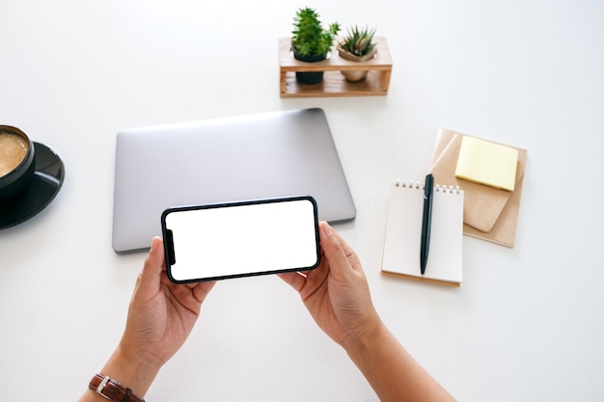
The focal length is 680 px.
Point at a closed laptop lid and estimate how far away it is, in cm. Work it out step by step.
Location: (225, 168)
Opposite edges: (115, 183), (337, 152)
Span in pixels = sqrt((337 - 115)**2 + (183 - 152)**2) = 224 px
Actual span ~ 28.9 cm
Distance = focal length * actual span / span in pixels = 680 * 28.9 / 224 = 87.7 cm
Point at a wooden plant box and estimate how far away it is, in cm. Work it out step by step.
Location: (334, 73)
Opposite edges: (279, 73), (391, 72)
Span in pixels = sqrt((391 - 279)**2 + (73 - 72)**2) = 112 px
Actual span ~ 16.2 cm
Distance = focal length * actual span / span in pixels = 680 * 16.2 / 112 = 98.4 cm
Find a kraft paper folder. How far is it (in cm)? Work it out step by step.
Location: (478, 197)
Opposite edges: (437, 137), (514, 241)
Span in pixels = sqrt((514 - 437)**2 + (241 - 137)**2) = 129 px
Actual span ~ 16.5 cm
Distance = focal length * actual span / span in pixels = 680 * 16.5 / 129 = 87.0 cm
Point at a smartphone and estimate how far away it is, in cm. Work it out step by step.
Location: (240, 238)
Opposite edges: (165, 246), (317, 230)
Span in pixels = sqrt((317 - 165)**2 + (246 - 230)**2) = 153 px
Actual span ~ 16.3 cm
Distance = focal length * actual span / span in pixels = 680 * 16.3 / 153 = 72.4 cm
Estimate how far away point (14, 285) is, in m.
0.801
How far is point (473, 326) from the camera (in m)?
0.785
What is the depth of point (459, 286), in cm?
81.0
